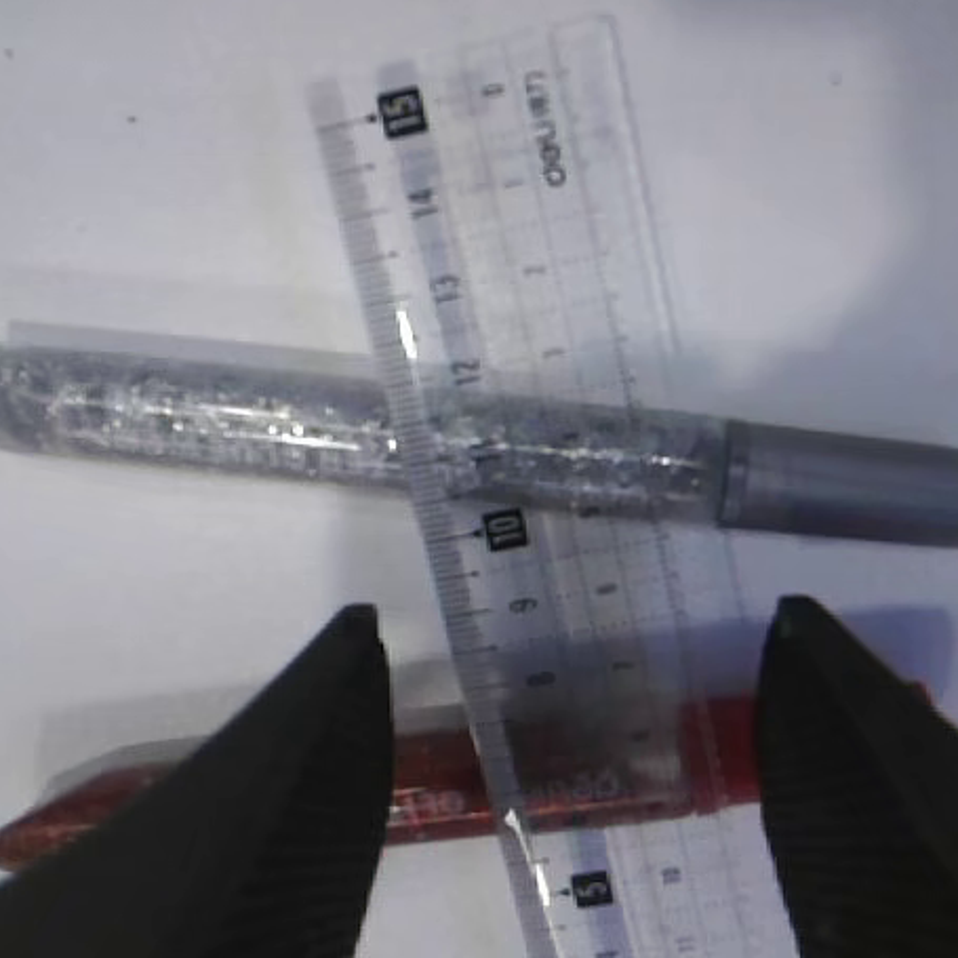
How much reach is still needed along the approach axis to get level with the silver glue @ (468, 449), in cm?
Looking down the gripper's axis, the fingertips are behind the silver glue @ (468, 449) by 1.4 cm.
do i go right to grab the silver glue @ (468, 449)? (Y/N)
N
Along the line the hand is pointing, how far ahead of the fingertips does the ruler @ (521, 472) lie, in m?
For the fingertips to be even with the ruler @ (521, 472), the arm must advance 0.012 m.
